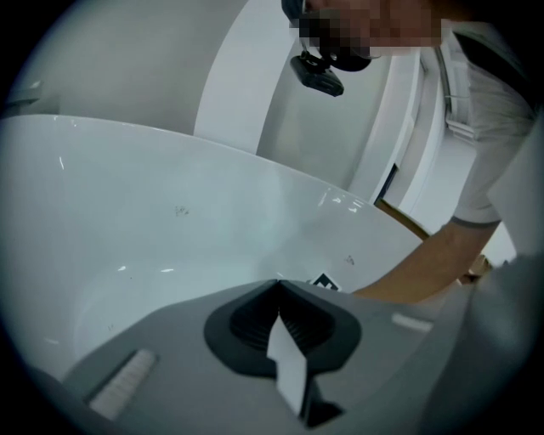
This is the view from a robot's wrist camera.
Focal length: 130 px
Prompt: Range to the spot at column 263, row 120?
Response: 0.345 m

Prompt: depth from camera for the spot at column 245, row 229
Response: 0.441 m

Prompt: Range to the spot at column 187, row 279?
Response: 0.343 m

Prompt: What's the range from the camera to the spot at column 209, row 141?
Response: 0.292 m

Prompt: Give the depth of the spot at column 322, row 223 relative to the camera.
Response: 0.491 m

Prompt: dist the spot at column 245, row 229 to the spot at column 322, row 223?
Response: 0.298 m

